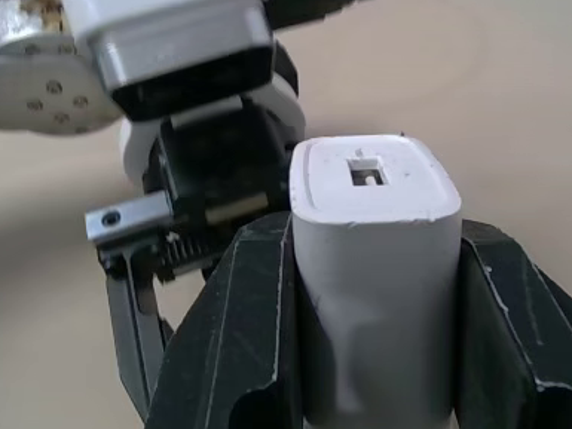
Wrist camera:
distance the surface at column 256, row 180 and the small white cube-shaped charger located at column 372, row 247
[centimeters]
10.2 centimeters

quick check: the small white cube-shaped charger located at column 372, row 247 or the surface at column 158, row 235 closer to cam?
The small white cube-shaped charger located at column 372, row 247

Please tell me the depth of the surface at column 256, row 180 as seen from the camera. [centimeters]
17.0 centimeters

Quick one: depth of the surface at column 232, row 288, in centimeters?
7.2 centimeters

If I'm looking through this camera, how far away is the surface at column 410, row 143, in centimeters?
9.1 centimeters

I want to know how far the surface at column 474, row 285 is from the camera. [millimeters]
73 millimeters

